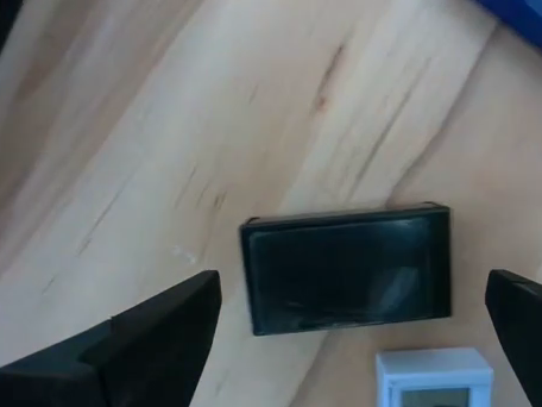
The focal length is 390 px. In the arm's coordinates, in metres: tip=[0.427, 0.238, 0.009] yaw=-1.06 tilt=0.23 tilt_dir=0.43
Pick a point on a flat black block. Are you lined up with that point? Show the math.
Flat black block: at (346, 268)
Spot straight below the gripper: (355, 283)
Gap right in the image ≈ -0.003 m
Gap up in the image ≈ 0.004 m
Image right, in the arm's axes = (cos(yaw), sin(yaw)) = (cos(-1.06), sin(-1.06)) = (0.489, -0.872)
Image up, in the arm's axes = (-sin(yaw), cos(yaw)) = (0.872, 0.489)
Move = gap right × image right + gap up × image up = -0.003 × (0.489, -0.872) + 0.004 × (0.872, 0.489) = (0.002, 0.005) m
Target = tip + move = (0.427, 0.238) + (0.002, 0.005) = (0.429, 0.243) m
Distance to move = √(0.002² + 0.005²) = 0.005 m
Lined up (within 0.02 m)? 0.005 < 0.02, so yes
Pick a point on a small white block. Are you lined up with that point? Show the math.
Small white block: at (434, 383)
Spot straight below the gripper: (355, 283)
Gap right in the image ≈ 0.024 m
Gap up in the image ≈ -0.032 m
Image right, in the arm's axes = (cos(yaw), sin(yaw)) = (cos(-1.06), sin(-1.06)) = (0.489, -0.872)
Image up, in the arm's axes = (-sin(yaw), cos(yaw)) = (0.872, 0.489)
Move = gap right × image right + gap up × image up = 0.024 × (0.489, -0.872) + (-0.032) × (0.872, 0.489) = (-0.016, -0.037) m
Target = tip + move = (0.427, 0.238) + (-0.016, -0.037) = (0.411, 0.201) m
Distance to move = √((-0.016)² + (-0.037)²) = 0.040 m
Lined up (within 0.02 m)? 0.040 ≥ 0.02, so no
